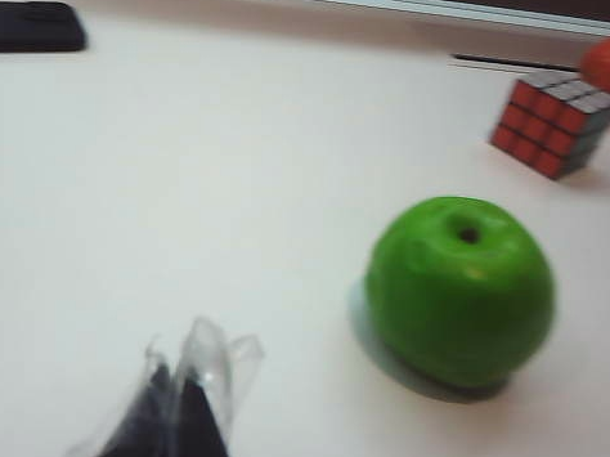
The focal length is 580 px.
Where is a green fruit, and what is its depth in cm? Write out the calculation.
Location: (458, 278)
Edges: (397, 353), (523, 227)
Size in the image = √((523 - 397)² + (353 - 227)²) = 178 px
Physical size ≈ 7.7 cm
Depth = focal length × physical size / size in the image = 580 × 7.7 / 178 = 25.1 cm
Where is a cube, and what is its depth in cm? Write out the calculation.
Location: (556, 117)
Edges: (530, 166), (577, 79)
Size in the image = √((577 - 530)² + (166 - 79)²) = 99 px
Physical size ≈ 7.6 cm
Depth = focal length × physical size / size in the image = 580 × 7.6 / 99 = 44.5 cm
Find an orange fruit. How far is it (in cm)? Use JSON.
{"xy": [608, 62], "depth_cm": 52.6}
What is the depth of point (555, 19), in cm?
74.2
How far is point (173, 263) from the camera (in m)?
0.303
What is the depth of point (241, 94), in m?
0.467
